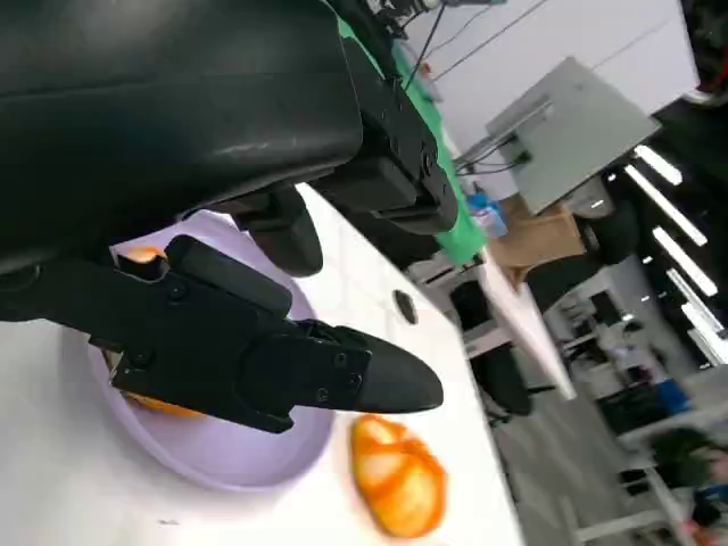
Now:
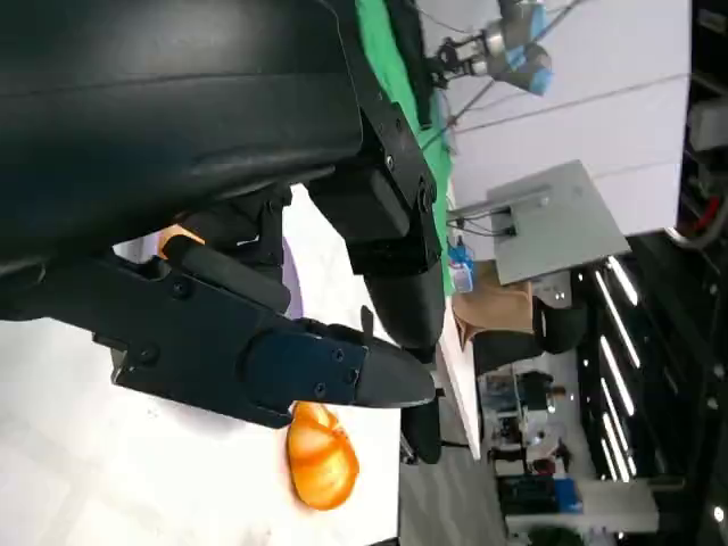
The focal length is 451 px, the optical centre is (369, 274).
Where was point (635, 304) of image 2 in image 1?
[678, 182]
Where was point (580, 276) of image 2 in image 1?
[612, 177]
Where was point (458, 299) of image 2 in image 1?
[496, 246]
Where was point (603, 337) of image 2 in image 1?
[658, 228]
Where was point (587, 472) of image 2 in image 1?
[686, 366]
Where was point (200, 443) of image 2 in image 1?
[247, 526]
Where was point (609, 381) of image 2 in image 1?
[678, 269]
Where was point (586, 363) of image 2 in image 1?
[646, 260]
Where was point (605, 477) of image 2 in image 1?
[706, 365]
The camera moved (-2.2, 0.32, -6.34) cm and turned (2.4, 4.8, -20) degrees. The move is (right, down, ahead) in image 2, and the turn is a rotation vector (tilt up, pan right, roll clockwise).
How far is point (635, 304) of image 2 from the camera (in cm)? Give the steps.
In image 1: (678, 182)
Lens distortion: small
Corrected for the turn = (678, 182) rotated by (-2.4, -4.8, 20) degrees = (634, 304)
Parallax in x = 634 - 635 = -1 px, too small to triangulate
Estimated depth ~ 467.6 cm
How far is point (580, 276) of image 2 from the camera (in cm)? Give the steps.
In image 1: (612, 177)
Lens distortion: small
Corrected for the turn = (612, 177) rotated by (-2.4, -4.8, 20) degrees = (579, 278)
Parallax in y = 278 - 276 = 2 px, too small to triangulate
Estimated depth ~ 576.0 cm
